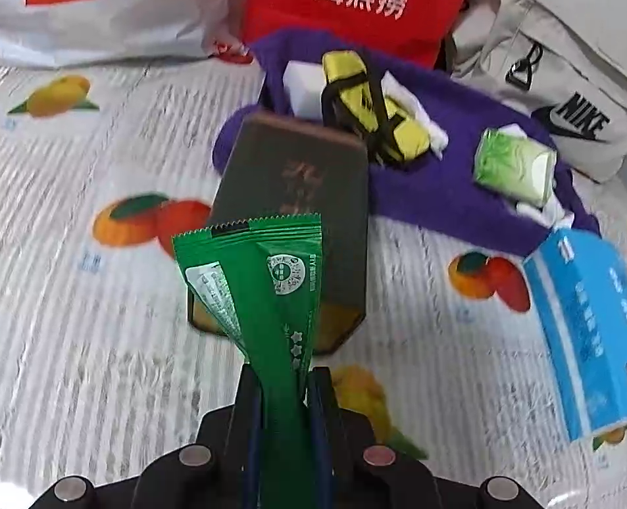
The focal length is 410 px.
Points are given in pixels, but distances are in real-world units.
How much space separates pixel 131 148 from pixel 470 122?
0.357 m

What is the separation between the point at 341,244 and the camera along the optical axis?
0.626 ft

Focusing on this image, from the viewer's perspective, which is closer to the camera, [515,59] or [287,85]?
[287,85]

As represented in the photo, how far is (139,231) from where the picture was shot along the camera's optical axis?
23.6 centimetres

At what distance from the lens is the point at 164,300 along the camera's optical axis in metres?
0.216

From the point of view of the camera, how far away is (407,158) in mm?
299

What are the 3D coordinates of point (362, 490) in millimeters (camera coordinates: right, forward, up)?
(11, 70, -46)

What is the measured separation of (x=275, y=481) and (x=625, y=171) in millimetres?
889

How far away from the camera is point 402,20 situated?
38.2 centimetres

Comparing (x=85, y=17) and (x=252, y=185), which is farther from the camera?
(x=85, y=17)

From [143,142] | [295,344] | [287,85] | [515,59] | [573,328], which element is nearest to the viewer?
[295,344]

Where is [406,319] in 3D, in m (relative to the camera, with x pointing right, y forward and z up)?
(0.060, 0.254, -0.042)

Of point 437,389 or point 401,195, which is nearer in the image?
point 437,389

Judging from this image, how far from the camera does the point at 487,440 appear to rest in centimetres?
21.7

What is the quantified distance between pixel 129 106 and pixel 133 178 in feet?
0.296

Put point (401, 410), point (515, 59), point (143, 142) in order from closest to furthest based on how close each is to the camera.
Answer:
point (401, 410), point (143, 142), point (515, 59)

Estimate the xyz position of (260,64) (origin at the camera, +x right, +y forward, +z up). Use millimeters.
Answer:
(-42, 312, 161)

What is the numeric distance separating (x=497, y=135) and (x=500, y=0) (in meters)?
0.189

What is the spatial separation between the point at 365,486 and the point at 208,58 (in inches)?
16.02

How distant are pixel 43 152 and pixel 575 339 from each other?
41.7 cm

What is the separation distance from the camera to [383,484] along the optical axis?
0.068m

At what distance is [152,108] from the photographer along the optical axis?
30.6cm

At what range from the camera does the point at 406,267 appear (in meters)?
0.278
